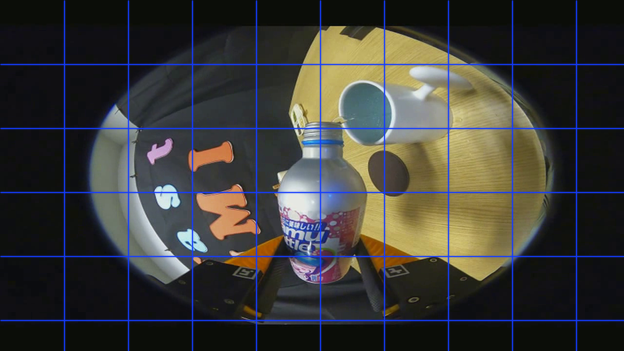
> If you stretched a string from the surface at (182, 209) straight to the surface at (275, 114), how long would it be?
The distance is about 684 mm.
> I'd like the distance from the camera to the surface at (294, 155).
The camera is 692 mm from the surface at (294, 155).
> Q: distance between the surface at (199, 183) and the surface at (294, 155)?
It's about 464 mm.
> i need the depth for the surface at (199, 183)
I'd estimate 582 mm.
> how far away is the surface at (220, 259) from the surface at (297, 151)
About 749 mm, straight-line.
